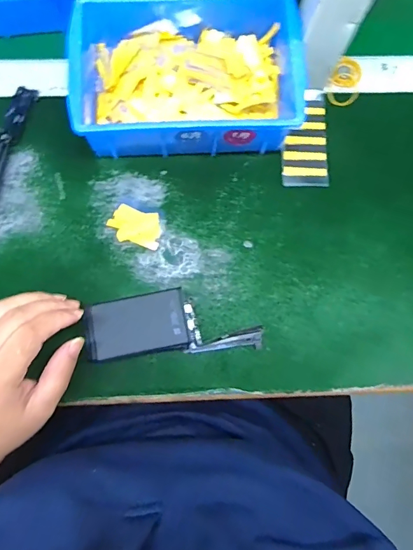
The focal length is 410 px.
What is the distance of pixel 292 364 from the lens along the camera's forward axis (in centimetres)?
36.8

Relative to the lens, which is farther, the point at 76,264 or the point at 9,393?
the point at 76,264

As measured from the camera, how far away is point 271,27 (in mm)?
395

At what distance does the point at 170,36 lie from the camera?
39.4 centimetres

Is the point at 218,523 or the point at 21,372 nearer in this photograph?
the point at 218,523

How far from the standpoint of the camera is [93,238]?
37.9 centimetres

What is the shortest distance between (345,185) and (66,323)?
29.0cm

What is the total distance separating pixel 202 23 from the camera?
0.395 m

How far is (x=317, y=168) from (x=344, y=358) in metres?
0.183

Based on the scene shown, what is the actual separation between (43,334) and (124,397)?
0.111 m

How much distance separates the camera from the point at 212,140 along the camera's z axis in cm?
36.8

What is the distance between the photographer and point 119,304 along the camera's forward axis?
346 mm

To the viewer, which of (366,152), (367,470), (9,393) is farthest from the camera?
(367,470)

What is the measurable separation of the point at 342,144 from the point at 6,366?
36.1 cm

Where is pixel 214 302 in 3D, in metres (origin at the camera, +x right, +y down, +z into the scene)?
(0.007, 0.025, 0.375)

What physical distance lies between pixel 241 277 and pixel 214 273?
0.084 ft

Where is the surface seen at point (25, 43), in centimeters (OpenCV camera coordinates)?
(-20.5, -26.2, 45.0)

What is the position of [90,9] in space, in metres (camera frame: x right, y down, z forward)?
(-0.104, -0.239, 0.359)

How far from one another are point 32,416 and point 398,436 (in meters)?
0.987

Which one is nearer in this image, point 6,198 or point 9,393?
point 9,393

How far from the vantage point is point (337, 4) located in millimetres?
321

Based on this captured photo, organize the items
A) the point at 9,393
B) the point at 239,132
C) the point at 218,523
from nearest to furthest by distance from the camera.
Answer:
the point at 218,523 → the point at 9,393 → the point at 239,132

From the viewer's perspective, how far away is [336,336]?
14.79 inches
